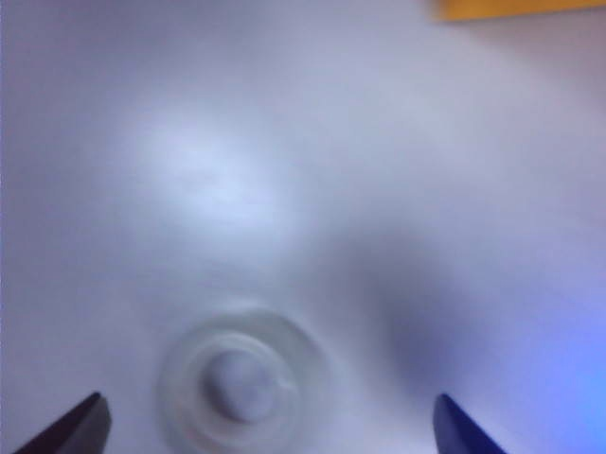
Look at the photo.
Q: camera to the tabletop at (x=379, y=189) distance pls
[centimetres] Tell me briefly.
A: Depth: 14.2 cm.
Q: Give an estimate of the distance between point (x=352, y=92) and the tabletop at (x=379, y=189). [centimetres] Answer in a sentence.
A: I get 3.4 cm.
Q: I'd like the distance from the camera to point (x=249, y=304). [centimetres] Answer in a sentence.
A: It's 14.3 cm away.
Q: How far away from the viewer does point (x=430, y=276) sit in centimetres? Tell me briefly.
A: 14.0 cm from the camera.
Q: Estimate the distance between the camera and point (x=352, y=92). [centimetres] Tell me briefly.
A: Approximately 14.4 cm.
Q: Depth of point (x=406, y=374) from the viewer in centimetres? Tell me briefly.
A: About 13.9 cm.
Q: What is the direct line distance between point (x=235, y=15) and point (x=249, y=304) in centimetres? Answer in a sentence.
A: I get 9.9 cm.
Q: Distance between point (x=82, y=188) and point (x=430, y=276) please
[centimetres] Tell me briefly.
A: Around 12.1 cm.
